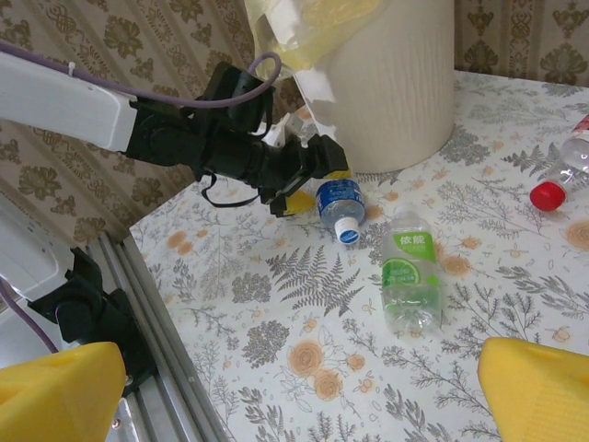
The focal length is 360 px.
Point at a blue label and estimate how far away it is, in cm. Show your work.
Location: (338, 189)
Edges: (317, 199), (359, 190)
Size in the image = √((359 - 317)² + (199 - 190)²) = 43 px
Actual size ≈ 6.0 cm
Distance from the camera = focal length × actual size / size in the image = 360 × 6.0 / 43 = 50.2 cm
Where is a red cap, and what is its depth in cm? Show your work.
Location: (547, 195)
Edges: (538, 186), (558, 206)
Size in the image = √((558 - 538)² + (206 - 186)²) = 28 px
Actual size ≈ 3.0 cm
Distance from the camera = focal length × actual size / size in the image = 360 × 3.0 / 28 = 38.6 cm
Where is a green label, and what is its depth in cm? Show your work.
Location: (416, 244)
Edges: (398, 247), (433, 247)
Size in the image = 433 - 398 = 35 px
Actual size ≈ 3.6 cm
Distance from the camera = focal length × actual size / size in the image = 360 × 3.6 / 35 = 37.0 cm
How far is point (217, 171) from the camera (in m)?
0.422
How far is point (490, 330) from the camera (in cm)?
35.6
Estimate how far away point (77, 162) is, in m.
0.691
